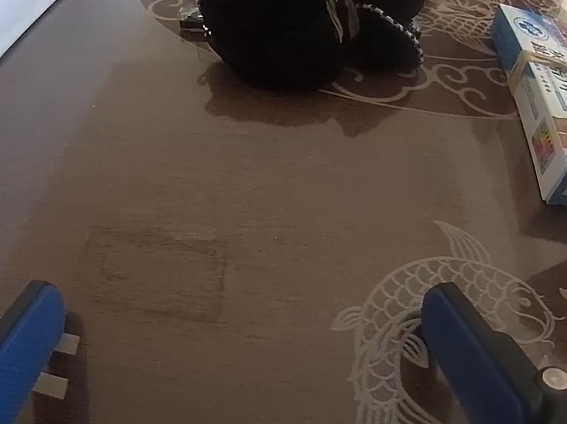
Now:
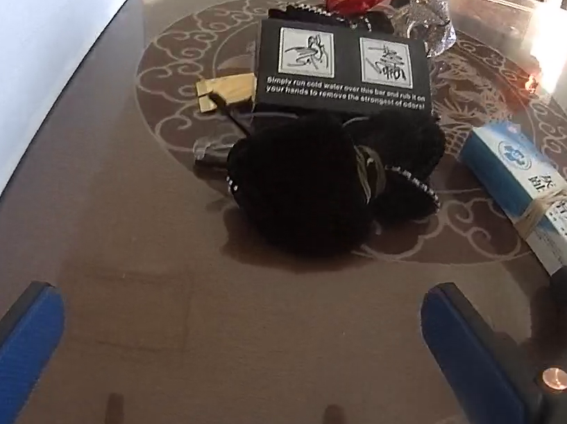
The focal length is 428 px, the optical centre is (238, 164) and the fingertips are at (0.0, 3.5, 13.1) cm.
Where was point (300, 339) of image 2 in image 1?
[264, 160]
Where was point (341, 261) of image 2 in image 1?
[319, 100]
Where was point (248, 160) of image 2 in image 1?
out of view
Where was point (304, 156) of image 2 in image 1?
out of view
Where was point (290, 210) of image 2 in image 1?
[259, 41]
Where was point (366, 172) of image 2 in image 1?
[335, 7]
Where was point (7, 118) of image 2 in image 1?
out of view
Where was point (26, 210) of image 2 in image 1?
[23, 68]
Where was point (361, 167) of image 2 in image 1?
[329, 2]
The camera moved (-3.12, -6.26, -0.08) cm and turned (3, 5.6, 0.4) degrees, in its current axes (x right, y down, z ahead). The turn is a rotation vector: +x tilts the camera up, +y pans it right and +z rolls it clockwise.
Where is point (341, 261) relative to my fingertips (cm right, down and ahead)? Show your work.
Same point in image 1: (319, 100)
Lens distortion: small
Without the rotation = (319, 100) rotated by (-3, -5.6, -0.4) degrees = (276, 123)
Shift in y = 123 − 261 = -138 px
Pixels from centre = 123 − 164 = -41 px
Depth = (focal length × move down − pixels from centre × move ahead) / shift = (428 × (-6.26) − (-41) × (-0.08)) / (-138) = (-2679.28 − 3.28) / (-138) = -2682.56 / (-138) = 19.4 cm
Right of the camera ≈ 4.8 cm
Down from the camera ≈ 4.6 cm
Offset = (right, down, depth) − fingertips = (4.8, 4.6, 19.4) − (0.0, 3.5, 13.1) = (4.8, 1.1, 6.3) cm
If I closed now, would that point be between the fingertips? no
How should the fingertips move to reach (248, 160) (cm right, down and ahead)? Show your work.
Same point in image 1: out of view, so can't triangulate
Depth by eye ≈ 18.0 cm
Right of the camera = (x − centre x) × depth / focal length = (248 − 238) × 18.0 / 428 = 0.4 cm
Down from the camera = (y − centre y) × depth / focal length = (160 − 164) × 18.0 / 428 = -0.2 cm
Offset = (right, down, depth) − fingertips = (0.4, -0.2, 18.0) − (0.0, 3.5, 13.1) = (0.4, -3.7, 4.9) cm
If I closed now, would that point be between the fingertips? no
